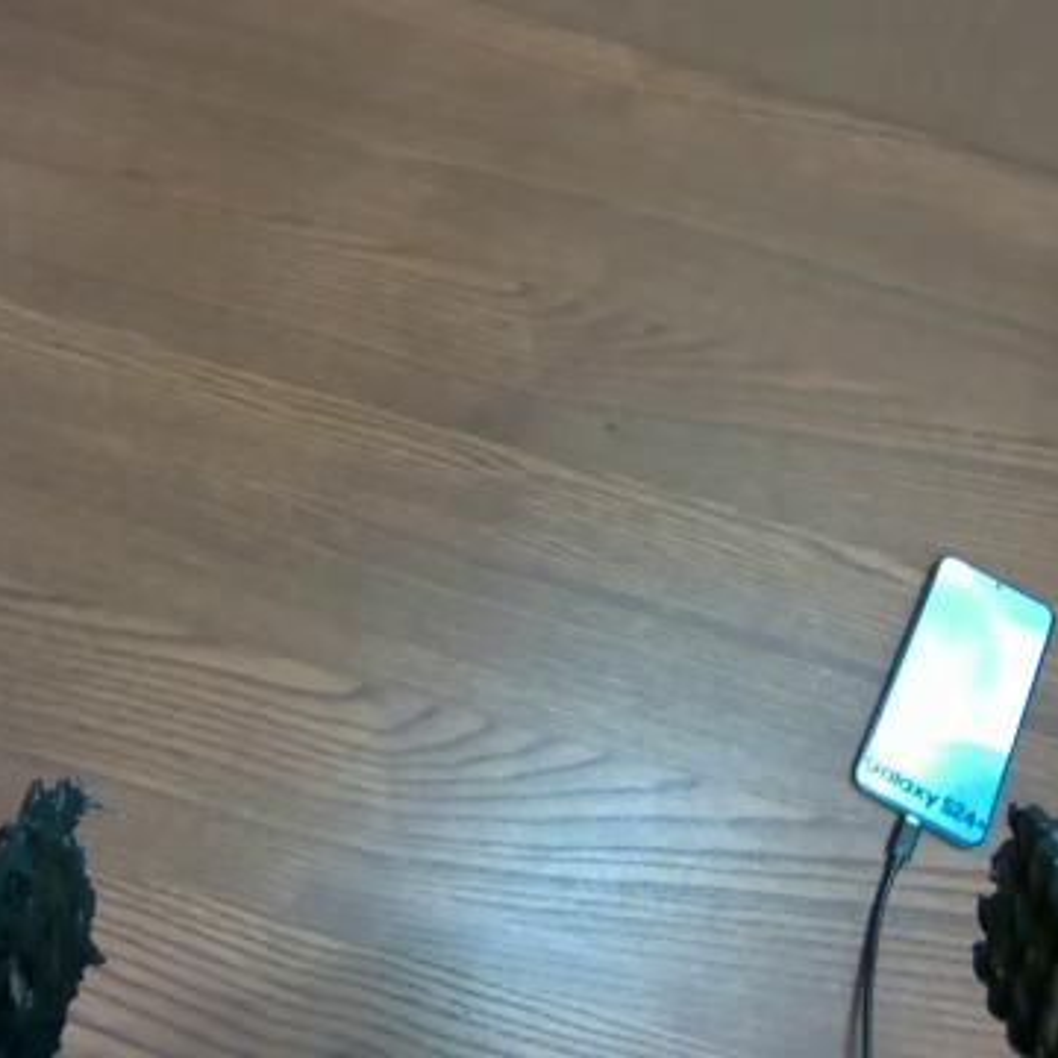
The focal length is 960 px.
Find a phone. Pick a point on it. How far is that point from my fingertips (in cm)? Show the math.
Where the fingertips would meet: at (543, 868), depth ≈ 9.5 cm
Phone: at (971, 659), depth ≈ 55.2 cm
Ahead = object depth - fingertip depth = 55.2 - 9.5 = 45.7 cm
Right of the fingertips ≈ 24.3 cm
Down from the fingertips ≈ 4.1 cm
Total distance = sqrt(ahead^2 + right^2 + down^2) = sqrt(45.7^2 + 24.3^2 + 4.1^2) = 51.9 cm
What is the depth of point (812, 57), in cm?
71.9
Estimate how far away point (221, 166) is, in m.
0.639
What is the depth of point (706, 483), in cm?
58.3
